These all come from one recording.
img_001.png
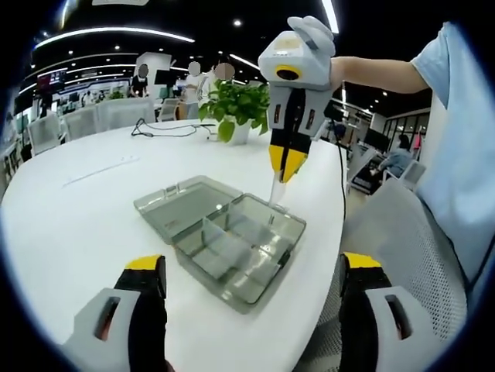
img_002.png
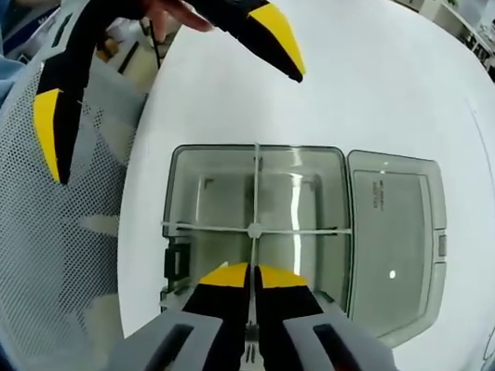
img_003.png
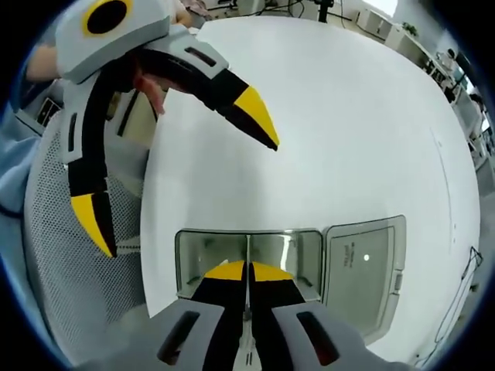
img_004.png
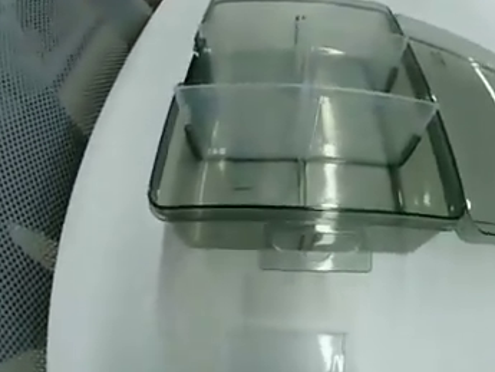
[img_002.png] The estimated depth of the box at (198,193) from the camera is 6.5 inches.
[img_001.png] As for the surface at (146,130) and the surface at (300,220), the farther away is the surface at (146,130).
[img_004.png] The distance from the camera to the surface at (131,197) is 6.2 inches.
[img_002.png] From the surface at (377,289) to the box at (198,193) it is 6.7 inches.
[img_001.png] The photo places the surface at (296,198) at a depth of 15.6 inches.
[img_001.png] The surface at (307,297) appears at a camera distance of 6.6 inches.
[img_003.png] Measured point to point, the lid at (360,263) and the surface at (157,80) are 10.0 inches apart.
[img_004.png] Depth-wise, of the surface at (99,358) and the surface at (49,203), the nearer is the surface at (99,358).
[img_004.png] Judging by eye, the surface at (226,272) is 5.2 inches from the camera.
